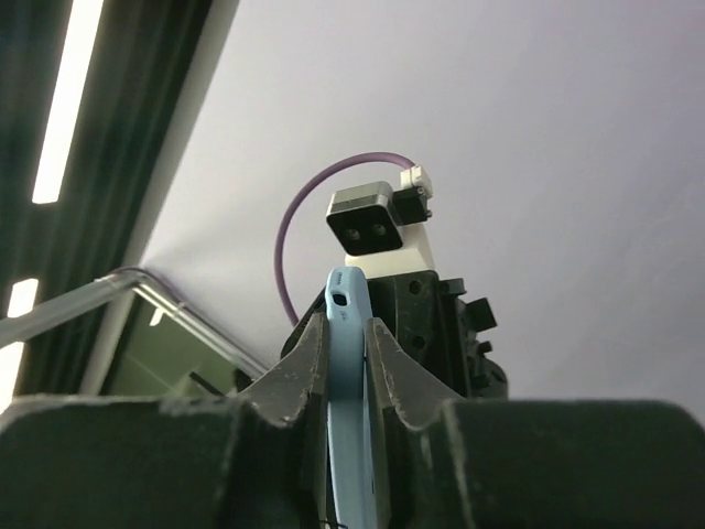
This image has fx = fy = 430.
[request] Measure point <686, 313> to point <337, 51>, straight line. (Unit: inches)
[reply] about 23.4 inches
[request] Measure point <662, 68> to point <511, 63>, straight line. (Unit: inches)
[reply] about 6.6 inches
[request] Measure point <64, 370> to point <58, 68>, straight line. (Unit: inches)
[reply] about 88.0 inches
[request] depth of point <686, 313>
(Unit: inches)
[reply] about 22.4 inches
[request] Where along the depth axis is point <511, 63>, counting from the camera? (Unit: inches)
[reply] about 21.2 inches
[request] Check if point <58, 68> is closer to camera than point <337, 51>.
[reply] no
[request] Which is closer: point <64, 370>, point <662, 68>?
[reply] point <662, 68>
